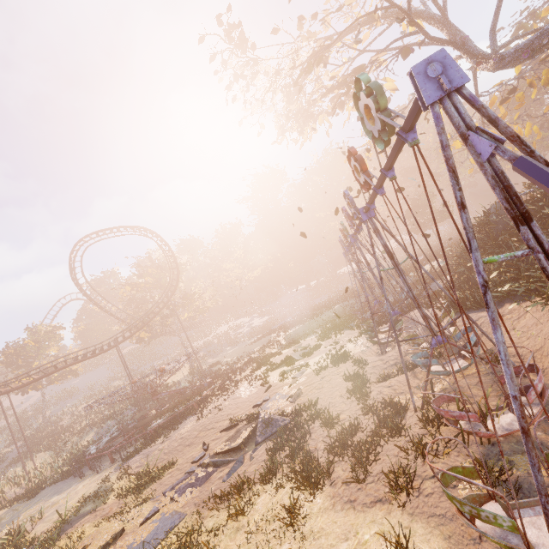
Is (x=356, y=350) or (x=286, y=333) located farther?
(x=286, y=333)

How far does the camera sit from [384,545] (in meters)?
4.99

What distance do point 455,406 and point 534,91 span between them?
88.8 feet

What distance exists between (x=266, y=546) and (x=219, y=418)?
10949 millimetres

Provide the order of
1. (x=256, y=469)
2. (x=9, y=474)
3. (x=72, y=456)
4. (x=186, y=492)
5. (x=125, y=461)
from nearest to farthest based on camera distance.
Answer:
(x=256, y=469)
(x=186, y=492)
(x=125, y=461)
(x=72, y=456)
(x=9, y=474)

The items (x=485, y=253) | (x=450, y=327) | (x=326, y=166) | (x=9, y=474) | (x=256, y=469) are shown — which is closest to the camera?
(x=256, y=469)

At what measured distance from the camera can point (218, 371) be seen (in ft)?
106

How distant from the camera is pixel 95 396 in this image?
50.3 meters

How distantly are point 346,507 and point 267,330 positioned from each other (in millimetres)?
45536

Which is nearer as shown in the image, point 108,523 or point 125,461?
point 108,523

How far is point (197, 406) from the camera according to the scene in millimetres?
20000

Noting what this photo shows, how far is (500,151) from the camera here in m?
2.37

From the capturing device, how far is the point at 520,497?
477 cm

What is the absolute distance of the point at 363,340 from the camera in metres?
18.6

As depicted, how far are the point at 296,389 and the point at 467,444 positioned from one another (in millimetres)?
9946

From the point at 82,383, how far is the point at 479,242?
74870mm

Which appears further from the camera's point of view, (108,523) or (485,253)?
(485,253)

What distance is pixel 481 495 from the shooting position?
457 centimetres

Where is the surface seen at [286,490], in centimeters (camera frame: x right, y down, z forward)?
(35, 605, 770)

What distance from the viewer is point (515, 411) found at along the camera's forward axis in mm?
2566

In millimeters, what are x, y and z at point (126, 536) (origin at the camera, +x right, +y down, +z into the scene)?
(-5003, 8861, 9281)

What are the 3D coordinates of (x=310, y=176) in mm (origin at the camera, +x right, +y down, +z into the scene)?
(10035, -27686, 77375)

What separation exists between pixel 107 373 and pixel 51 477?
44133mm
